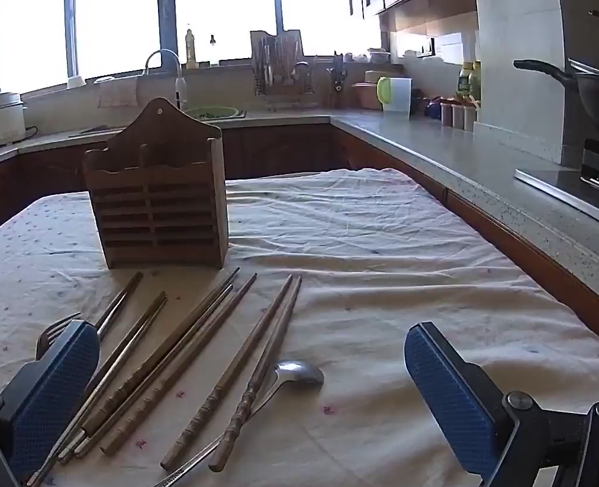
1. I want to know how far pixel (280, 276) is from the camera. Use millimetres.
around 373 mm
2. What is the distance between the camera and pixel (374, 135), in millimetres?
around 909 mm
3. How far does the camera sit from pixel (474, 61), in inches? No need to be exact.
around 46 in
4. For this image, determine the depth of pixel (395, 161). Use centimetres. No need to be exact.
around 81 cm
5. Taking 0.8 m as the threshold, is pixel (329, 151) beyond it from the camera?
yep
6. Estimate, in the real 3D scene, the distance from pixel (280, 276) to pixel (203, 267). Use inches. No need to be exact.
around 3 in
